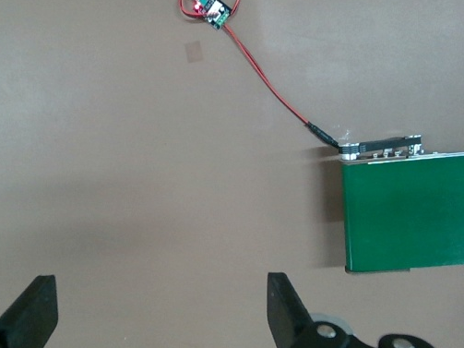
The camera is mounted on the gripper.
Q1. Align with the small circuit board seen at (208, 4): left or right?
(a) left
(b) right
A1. b

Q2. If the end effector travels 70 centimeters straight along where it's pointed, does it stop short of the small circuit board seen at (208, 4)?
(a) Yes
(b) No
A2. b

